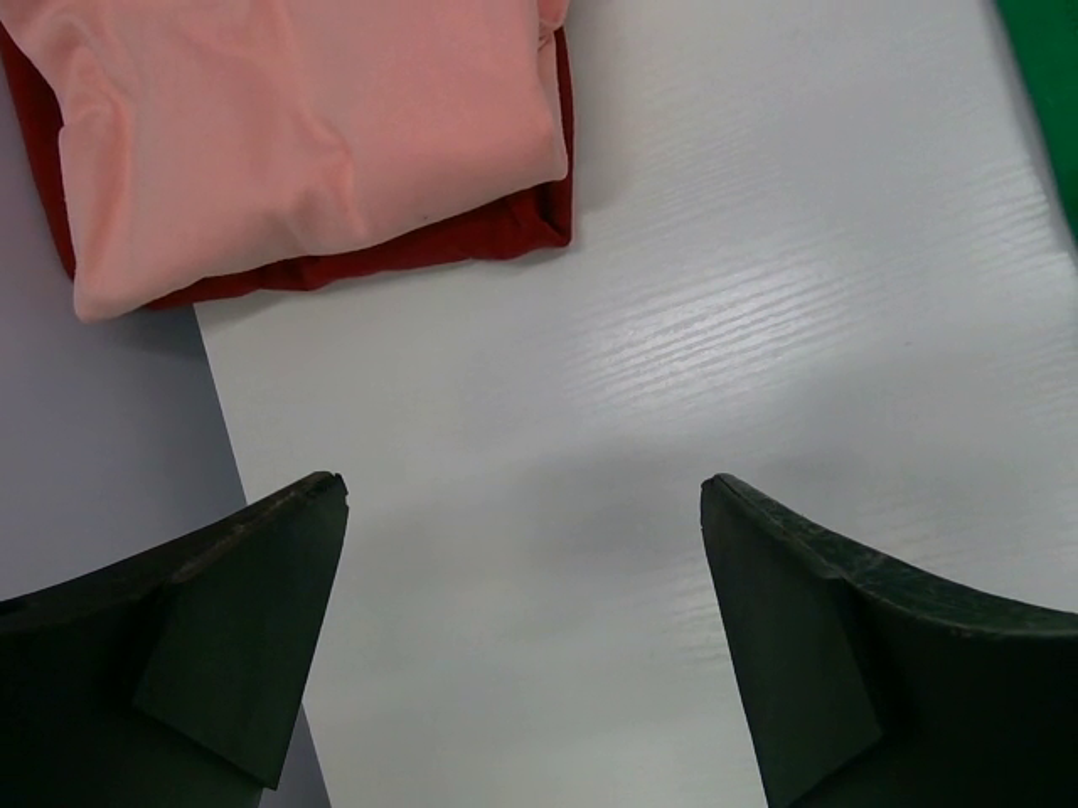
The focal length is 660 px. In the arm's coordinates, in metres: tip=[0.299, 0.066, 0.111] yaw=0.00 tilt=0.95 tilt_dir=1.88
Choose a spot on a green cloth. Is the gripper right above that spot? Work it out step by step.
Green cloth: at (1050, 68)
Where the gripper would land: (633, 455)
Offset right in the image ≈ 0.124 m
Offset up in the image ≈ 0.112 m
Image right, in the arm's axes = (cos(yaw), sin(yaw)) = (cos(0.00), sin(0.00)) = (1.000, 0.000)
Image up, in the arm's axes = (-sin(yaw), cos(yaw)) = (0.000, 1.000)
Move = offset right × image right + offset up × image up = 0.124 × (1.000, 0.000) + 0.112 × (0.000, 1.000) = (0.124, 0.112) m
New position = tip + move = (0.299, 0.066) + (0.124, 0.112) = (0.423, 0.178) m
Length of the move = √(0.124² + 0.112²) = 0.167 m
Lined up (within 0.02 m)? 0.167 ≥ 0.02, so no
